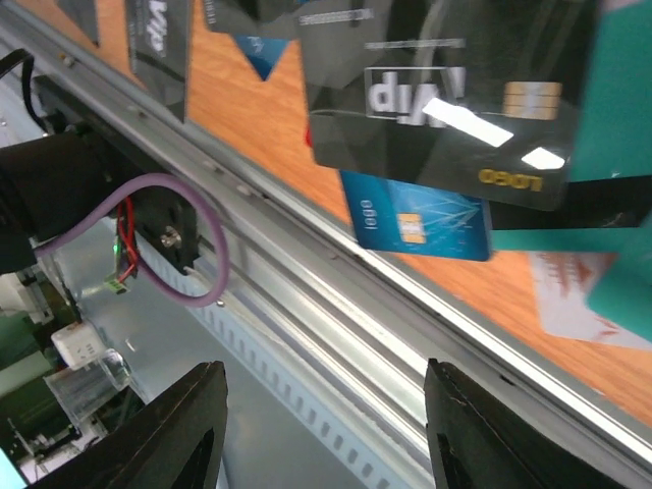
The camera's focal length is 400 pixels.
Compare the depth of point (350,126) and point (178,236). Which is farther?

point (178,236)

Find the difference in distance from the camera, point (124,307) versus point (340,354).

about 10.8 in

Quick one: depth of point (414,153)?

about 4.8 in

